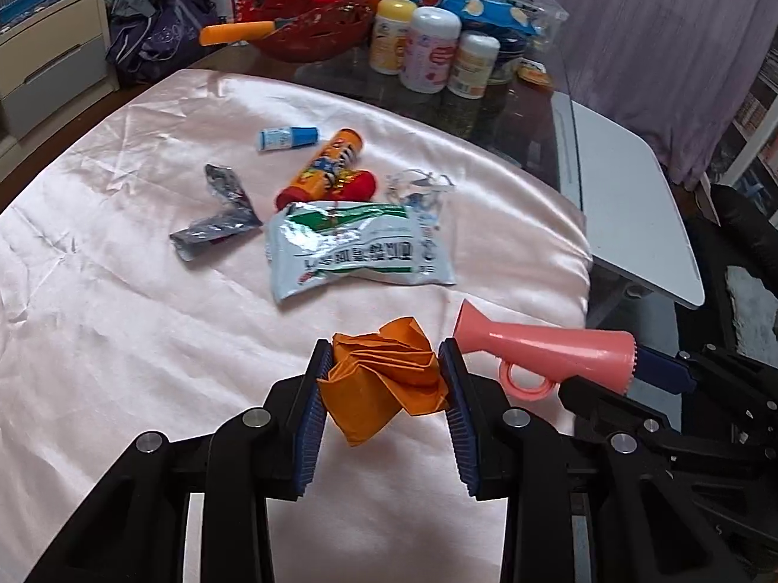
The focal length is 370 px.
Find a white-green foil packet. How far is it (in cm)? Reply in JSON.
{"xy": [357, 247], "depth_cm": 23.0}
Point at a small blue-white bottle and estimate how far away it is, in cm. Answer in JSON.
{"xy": [287, 137], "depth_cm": 30.2}
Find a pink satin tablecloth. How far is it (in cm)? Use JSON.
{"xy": [91, 339], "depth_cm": 17.7}
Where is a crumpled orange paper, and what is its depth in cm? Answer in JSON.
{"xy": [384, 380], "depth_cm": 10.0}
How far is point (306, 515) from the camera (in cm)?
14.9
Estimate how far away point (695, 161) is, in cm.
123.7
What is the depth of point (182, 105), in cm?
33.3
